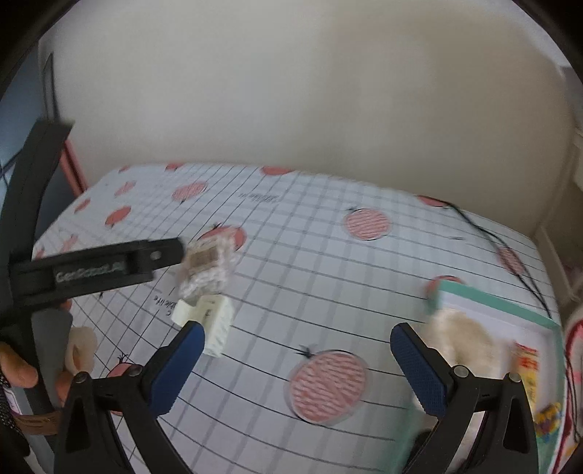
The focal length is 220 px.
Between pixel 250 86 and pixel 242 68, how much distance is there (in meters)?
0.051

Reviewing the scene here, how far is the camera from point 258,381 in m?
0.166

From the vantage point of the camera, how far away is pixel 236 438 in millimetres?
131

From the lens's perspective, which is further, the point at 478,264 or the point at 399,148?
the point at 399,148

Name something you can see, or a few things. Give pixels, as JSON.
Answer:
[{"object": "green-rimmed tray", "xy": [503, 303]}, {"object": "snack packet", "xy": [527, 368]}]

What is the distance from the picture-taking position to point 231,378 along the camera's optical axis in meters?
0.168

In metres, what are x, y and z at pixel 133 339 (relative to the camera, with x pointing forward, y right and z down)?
(0.187, -0.176, 0.089)

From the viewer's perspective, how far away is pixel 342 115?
368mm

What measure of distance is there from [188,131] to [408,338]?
657 mm

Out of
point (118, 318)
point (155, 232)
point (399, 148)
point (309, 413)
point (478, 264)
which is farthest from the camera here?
point (399, 148)

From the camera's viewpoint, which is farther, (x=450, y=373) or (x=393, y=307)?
(x=393, y=307)

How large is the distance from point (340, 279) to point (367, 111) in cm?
33.1

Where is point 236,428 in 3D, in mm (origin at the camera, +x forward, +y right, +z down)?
(137, -47, 137)

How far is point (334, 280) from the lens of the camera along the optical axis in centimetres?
23.5

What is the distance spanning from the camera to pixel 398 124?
338 millimetres

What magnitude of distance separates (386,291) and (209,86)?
56.1 cm

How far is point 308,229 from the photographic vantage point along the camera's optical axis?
291 mm

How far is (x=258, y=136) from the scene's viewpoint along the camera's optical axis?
17.97 inches
